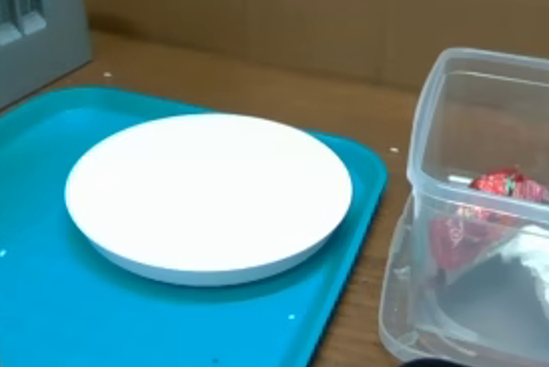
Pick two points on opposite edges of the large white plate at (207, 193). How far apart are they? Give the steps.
Physical size ≈ 17.8 cm
Edge pixels: (67, 200), (349, 200)
Apparent size = 349 - 67 = 282 px
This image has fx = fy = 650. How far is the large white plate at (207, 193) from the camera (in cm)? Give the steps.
Depth = focal length × physical size / apparent size = 650 × 17.8 / 282 = 41.0 cm
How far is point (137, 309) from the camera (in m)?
0.35
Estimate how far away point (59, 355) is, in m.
0.32
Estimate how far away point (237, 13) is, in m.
0.67
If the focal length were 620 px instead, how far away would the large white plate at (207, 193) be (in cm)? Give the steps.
Depth = focal length × physical size / apparent size = 620 × 17.8 / 282 = 39.1 cm
